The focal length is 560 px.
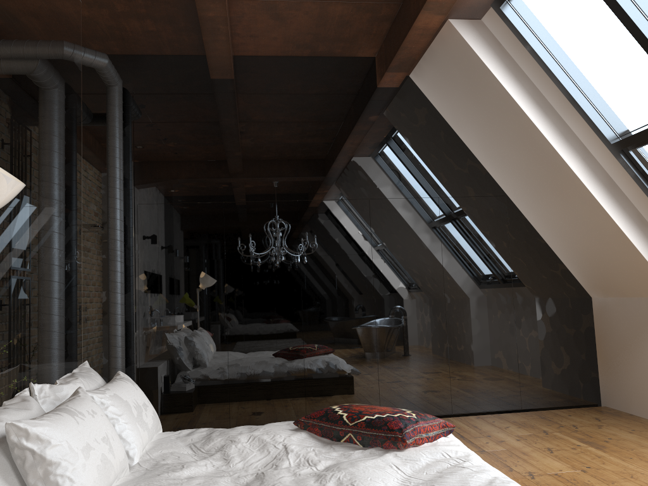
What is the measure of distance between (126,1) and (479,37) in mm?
2664

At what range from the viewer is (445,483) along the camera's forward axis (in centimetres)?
212

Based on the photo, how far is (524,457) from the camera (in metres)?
3.72

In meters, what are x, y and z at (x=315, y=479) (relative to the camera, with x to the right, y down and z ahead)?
(-0.03, 0.94, 2.23)

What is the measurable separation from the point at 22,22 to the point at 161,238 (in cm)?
221

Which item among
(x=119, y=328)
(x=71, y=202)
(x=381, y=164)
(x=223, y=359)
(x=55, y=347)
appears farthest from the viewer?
(x=381, y=164)

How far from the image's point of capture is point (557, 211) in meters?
4.82

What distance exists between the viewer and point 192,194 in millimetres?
4983

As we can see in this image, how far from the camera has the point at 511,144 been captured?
4.71m

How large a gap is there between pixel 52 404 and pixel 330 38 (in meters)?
3.68

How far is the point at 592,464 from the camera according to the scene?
3518 mm

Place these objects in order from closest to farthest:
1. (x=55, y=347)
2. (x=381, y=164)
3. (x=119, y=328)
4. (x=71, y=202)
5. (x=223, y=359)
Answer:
(x=55, y=347) < (x=71, y=202) < (x=119, y=328) < (x=223, y=359) < (x=381, y=164)

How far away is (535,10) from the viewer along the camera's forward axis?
388 centimetres

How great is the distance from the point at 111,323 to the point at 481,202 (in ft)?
11.4

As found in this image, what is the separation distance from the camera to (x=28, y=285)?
3.00m

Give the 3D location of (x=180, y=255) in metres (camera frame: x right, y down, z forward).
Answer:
(-1.26, 0.11, 4.92)

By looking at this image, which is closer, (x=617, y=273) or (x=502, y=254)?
(x=617, y=273)

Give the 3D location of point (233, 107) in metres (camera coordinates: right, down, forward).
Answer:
(-0.83, -1.23, 5.11)

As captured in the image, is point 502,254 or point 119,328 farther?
point 502,254

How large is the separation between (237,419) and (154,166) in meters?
2.33

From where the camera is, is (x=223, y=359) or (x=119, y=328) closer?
(x=119, y=328)

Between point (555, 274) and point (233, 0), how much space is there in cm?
374

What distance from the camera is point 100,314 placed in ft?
15.7
